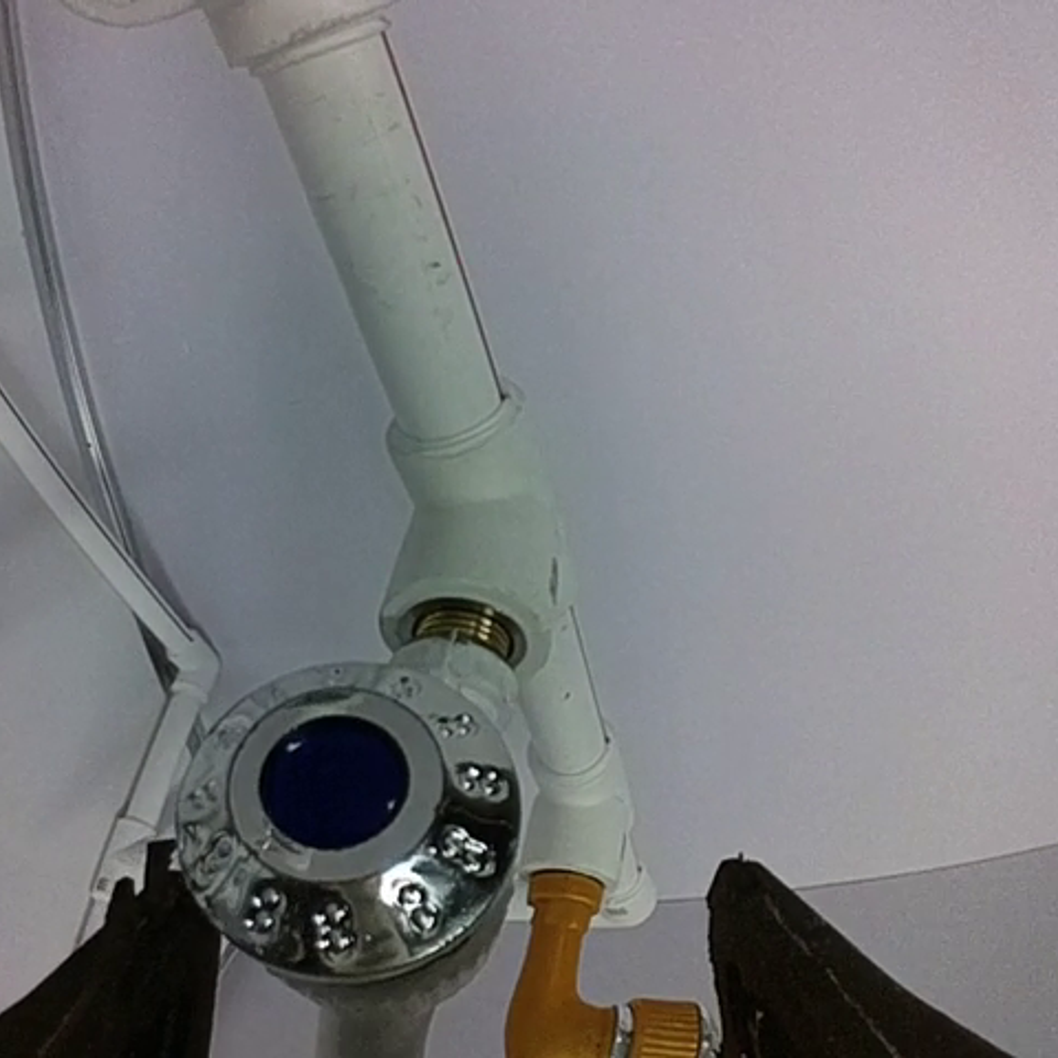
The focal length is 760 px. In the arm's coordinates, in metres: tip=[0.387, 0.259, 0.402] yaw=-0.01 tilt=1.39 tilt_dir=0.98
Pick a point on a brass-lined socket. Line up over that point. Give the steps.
Brass-lined socket: at (468, 620)
Spot straight below the gripper: left of the picture
Error right in the picture ≈ 0.040 m
Error up in the picture ≈ 0.060 m
Picture right, in the arm's axes = (cos(yaw), sin(yaw)) = (cos(-0.01), sin(-0.01)) = (1.000, -0.010)
Picture up, in the arm's axes = (-sin(yaw), cos(yaw)) = (0.010, 1.000)
Move = error right * picture right + error up * picture up = 0.040 * (1.000, -0.010) + 0.060 * (0.010, 1.000) = (0.041, 0.060) m
New position = tip + move = (0.387, 0.259) + (0.041, 0.060) = (0.428, 0.319) m
Length of the move = sqrt(0.041^2 + 0.060^2) = 0.073 m
Lined up before the move (within 0.02 m)? 0.073 >= 0.02, so no
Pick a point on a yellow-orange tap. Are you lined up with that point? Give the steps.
Yellow-orange tap: at (556, 995)
Spot straight below the gripper: left of the picture
Error right in the picture ≈ 0.159 m
Error up in the picture ≈ -0.029 m
Picture right, in the arm's axes = (cos(yaw), sin(yaw)) = (cos(-0.01), sin(-0.01)) = (1.000, -0.010)
Picture up, in the arm's axes = (-sin(yaw), cos(yaw)) = (0.010, 1.000)
Move = error right * picture right + error up * picture up = 0.159 * (1.000, -0.010) + (-0.029) * (0.010, 1.000) = (0.159, -0.031) m
New position = tip + move = (0.387, 0.259) + (0.159, -0.031) = (0.546, 0.228) m
Length of the move = sqrt(0.159^2 + (-0.031)^2) = 0.162 m
Lined up (within 0.02 m)? 0.162 >= 0.02, so no
